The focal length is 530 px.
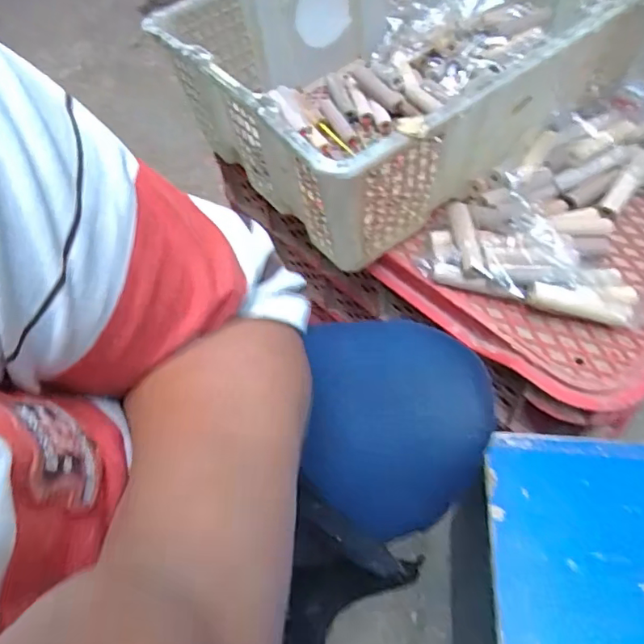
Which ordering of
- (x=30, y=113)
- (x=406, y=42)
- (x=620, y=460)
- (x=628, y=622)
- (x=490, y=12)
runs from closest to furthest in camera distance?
(x=30, y=113) < (x=628, y=622) < (x=620, y=460) < (x=490, y=12) < (x=406, y=42)

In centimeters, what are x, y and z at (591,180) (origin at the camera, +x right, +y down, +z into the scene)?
(27.5, -14.9, 55.1)

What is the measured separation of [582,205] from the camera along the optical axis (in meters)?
0.553

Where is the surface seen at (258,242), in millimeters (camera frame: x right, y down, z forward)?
(-31, -39, 247)

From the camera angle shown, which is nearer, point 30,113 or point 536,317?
point 30,113

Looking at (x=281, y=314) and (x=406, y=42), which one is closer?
(x=281, y=314)

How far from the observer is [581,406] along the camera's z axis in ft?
1.512

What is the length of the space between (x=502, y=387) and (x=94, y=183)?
0.467 meters

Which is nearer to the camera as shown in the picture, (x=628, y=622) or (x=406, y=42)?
(x=628, y=622)

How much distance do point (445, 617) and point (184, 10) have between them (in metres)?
0.747

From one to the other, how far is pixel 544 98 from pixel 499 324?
0.226m

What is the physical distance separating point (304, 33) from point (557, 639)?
0.674m

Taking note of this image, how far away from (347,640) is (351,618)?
0.022 metres

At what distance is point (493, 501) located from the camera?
42.3cm

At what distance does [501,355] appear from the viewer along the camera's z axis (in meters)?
0.489

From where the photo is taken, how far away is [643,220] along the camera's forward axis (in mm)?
550

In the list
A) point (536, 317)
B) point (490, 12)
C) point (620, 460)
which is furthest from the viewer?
point (490, 12)

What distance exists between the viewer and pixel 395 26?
67.4 cm

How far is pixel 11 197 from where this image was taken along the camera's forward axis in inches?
5.55

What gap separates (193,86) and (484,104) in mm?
309

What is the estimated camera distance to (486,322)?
498 millimetres

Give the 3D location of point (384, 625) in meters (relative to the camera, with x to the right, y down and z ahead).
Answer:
(0.067, 0.332, 0.633)

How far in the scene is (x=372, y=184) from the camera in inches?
17.60
